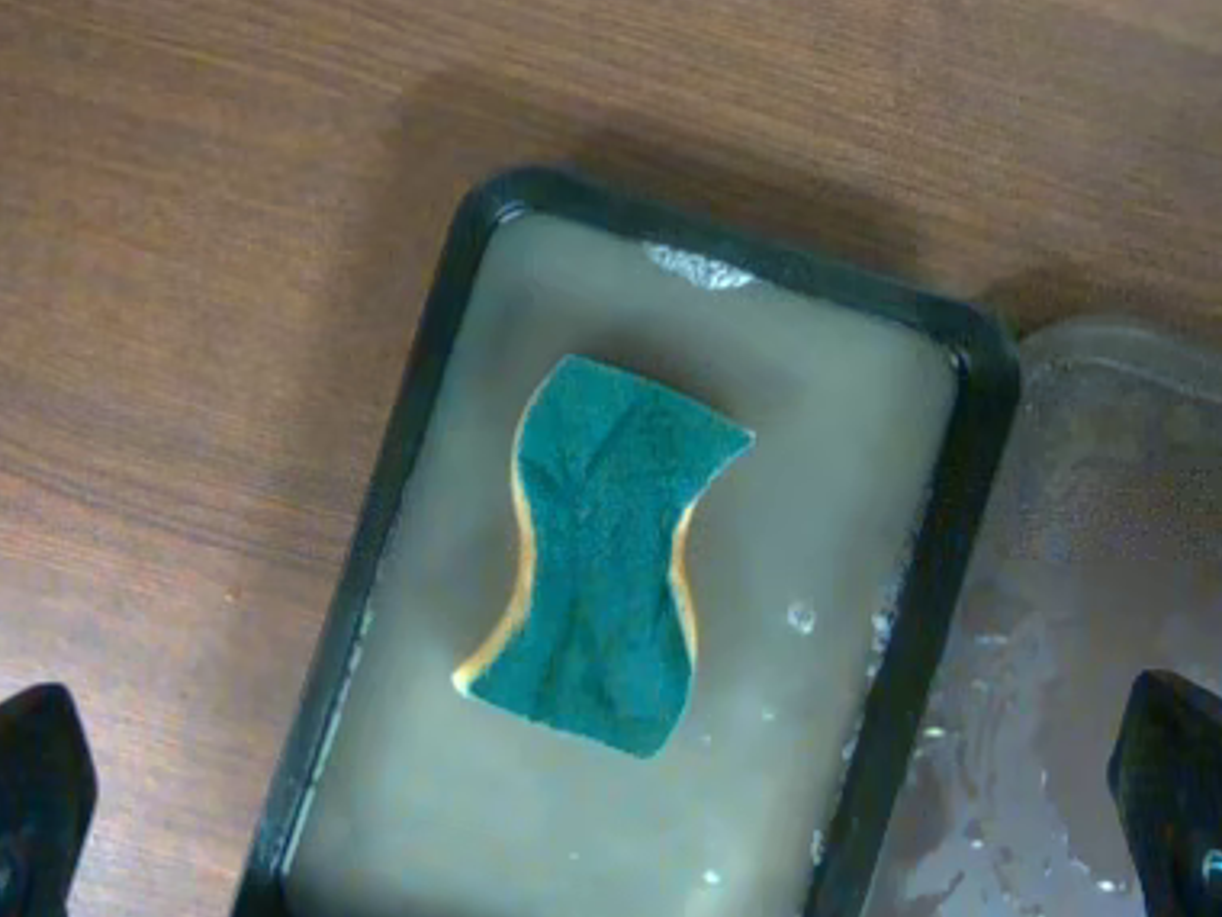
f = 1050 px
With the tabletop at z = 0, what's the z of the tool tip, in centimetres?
26.9 cm

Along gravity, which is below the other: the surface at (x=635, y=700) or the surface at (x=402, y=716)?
The surface at (x=402, y=716)

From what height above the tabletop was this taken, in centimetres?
36.7 cm

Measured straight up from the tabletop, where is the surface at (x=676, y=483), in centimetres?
3.1 cm

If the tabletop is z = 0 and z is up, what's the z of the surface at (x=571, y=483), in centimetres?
3.3 cm

